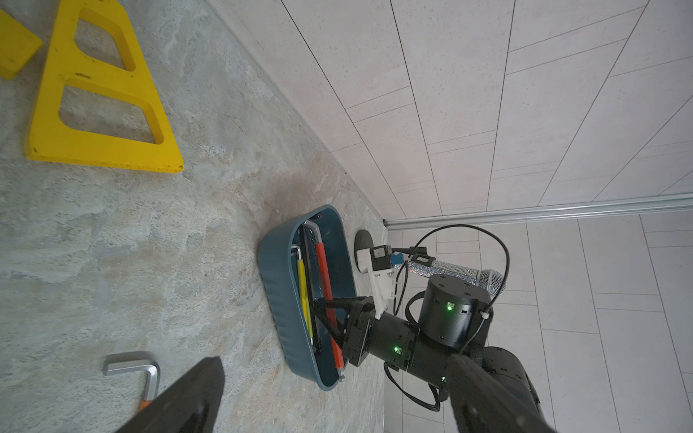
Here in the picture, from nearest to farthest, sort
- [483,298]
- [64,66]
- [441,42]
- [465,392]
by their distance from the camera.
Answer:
[465,392] < [64,66] < [483,298] < [441,42]

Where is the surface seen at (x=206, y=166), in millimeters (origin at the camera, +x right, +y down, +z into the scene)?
(-145, -63, 269)

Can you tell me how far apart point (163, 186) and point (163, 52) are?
125 mm

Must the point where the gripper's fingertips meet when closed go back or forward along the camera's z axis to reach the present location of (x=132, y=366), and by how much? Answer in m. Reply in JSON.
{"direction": "forward", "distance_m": 0.097}

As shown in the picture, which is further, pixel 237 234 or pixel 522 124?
pixel 522 124

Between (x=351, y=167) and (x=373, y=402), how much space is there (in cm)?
59.7

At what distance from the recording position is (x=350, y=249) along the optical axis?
1.957ft

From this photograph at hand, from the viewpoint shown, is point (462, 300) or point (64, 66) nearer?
point (64, 66)

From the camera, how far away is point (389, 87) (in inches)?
15.47

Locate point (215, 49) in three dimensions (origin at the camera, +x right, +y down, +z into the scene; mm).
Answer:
(-145, -200, 291)

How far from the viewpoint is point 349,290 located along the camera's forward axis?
1.467 ft

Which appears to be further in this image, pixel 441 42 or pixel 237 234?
pixel 441 42

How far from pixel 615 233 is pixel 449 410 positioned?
0.650 m

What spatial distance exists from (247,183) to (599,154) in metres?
0.689

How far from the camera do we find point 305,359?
0.322 meters

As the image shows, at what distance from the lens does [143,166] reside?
202 mm

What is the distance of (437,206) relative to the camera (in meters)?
0.781

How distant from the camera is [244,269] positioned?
307 mm

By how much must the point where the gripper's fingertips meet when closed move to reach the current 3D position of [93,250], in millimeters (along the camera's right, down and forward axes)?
(-184, -34, 87)

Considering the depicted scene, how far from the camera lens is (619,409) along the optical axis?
572mm

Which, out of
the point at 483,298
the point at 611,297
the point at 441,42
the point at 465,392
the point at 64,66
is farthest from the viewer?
the point at 611,297

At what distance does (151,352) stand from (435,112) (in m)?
0.500

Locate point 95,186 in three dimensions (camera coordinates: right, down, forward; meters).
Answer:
(-0.186, -0.030, 0.186)

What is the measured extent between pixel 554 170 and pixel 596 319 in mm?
394

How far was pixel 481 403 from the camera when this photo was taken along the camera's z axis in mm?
71

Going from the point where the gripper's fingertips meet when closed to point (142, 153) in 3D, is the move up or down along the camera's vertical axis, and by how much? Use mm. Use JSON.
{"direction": "up", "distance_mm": 108}

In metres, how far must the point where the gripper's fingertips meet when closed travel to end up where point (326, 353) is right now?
0.340
